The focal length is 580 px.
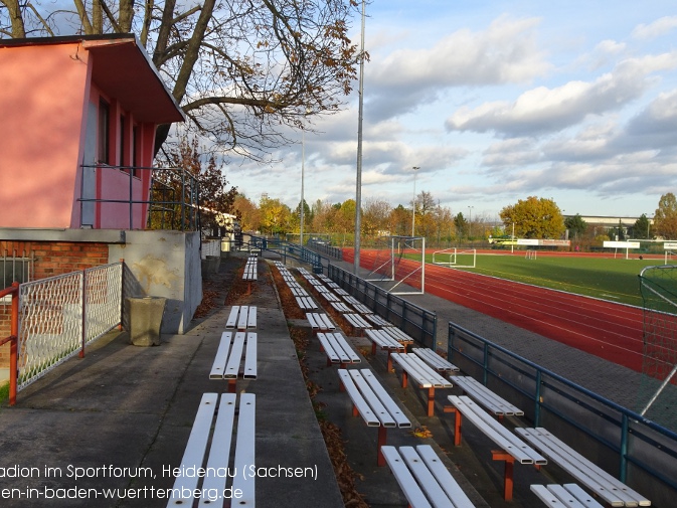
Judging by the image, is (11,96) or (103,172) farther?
(103,172)

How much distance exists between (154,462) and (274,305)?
10399mm

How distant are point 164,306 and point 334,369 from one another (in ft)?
9.32

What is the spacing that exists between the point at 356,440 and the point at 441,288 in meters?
23.6

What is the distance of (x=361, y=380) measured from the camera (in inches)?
269

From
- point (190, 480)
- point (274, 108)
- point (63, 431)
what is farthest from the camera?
point (274, 108)

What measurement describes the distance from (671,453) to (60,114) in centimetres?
894

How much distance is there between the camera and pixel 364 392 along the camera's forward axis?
6.26 meters

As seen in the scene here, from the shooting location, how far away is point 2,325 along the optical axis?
893 cm

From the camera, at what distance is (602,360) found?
13.5 meters

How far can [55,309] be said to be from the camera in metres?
6.64

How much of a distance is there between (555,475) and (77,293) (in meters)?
5.88

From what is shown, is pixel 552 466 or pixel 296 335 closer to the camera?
pixel 552 466

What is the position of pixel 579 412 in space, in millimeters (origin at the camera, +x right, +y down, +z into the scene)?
(2540, 1676, 6215)

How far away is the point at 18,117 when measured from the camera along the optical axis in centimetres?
891

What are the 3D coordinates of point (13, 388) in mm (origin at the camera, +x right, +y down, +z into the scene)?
(-3014, 1251, 5290)

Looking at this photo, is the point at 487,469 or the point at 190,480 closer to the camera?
the point at 190,480

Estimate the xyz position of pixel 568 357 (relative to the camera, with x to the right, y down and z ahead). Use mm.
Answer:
(5230, 2359, 13405)

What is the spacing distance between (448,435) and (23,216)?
23.4ft

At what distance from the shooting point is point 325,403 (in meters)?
7.31

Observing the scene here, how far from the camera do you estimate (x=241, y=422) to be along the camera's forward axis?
4.69m

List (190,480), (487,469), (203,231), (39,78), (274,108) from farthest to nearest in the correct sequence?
(203,231), (274,108), (39,78), (487,469), (190,480)

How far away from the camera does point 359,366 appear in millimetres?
9321
